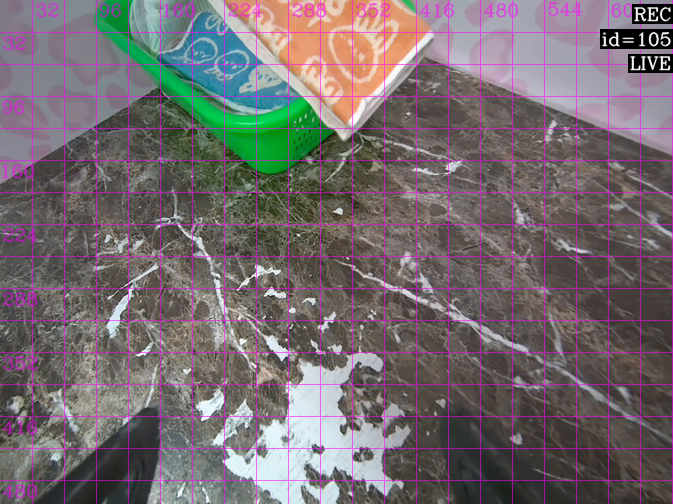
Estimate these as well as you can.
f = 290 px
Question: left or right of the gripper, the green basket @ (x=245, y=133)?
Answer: Left

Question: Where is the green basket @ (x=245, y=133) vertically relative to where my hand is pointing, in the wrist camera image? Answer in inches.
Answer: Up by 2.5 inches

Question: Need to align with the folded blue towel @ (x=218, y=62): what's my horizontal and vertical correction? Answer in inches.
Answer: Left by 4.1 inches, up by 5.2 inches

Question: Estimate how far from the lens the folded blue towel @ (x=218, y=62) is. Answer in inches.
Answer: 15.5 inches

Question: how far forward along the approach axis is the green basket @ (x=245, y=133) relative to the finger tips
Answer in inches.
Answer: 8.4 inches

